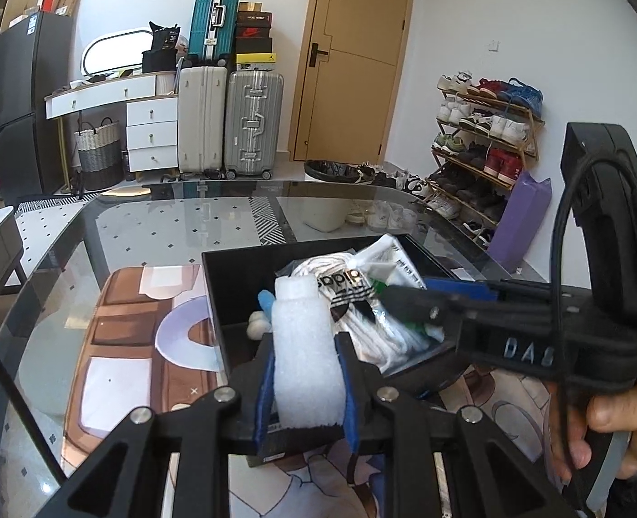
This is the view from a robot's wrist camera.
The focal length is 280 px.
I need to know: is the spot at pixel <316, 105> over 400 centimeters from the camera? No.
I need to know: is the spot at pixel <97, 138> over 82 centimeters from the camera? Yes.
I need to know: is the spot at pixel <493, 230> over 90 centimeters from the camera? Yes.
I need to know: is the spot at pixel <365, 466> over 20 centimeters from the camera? No.
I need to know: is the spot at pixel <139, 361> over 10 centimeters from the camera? Yes.
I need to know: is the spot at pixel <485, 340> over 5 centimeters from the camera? Yes.
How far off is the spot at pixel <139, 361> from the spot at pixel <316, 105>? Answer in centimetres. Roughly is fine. 233 centimeters.
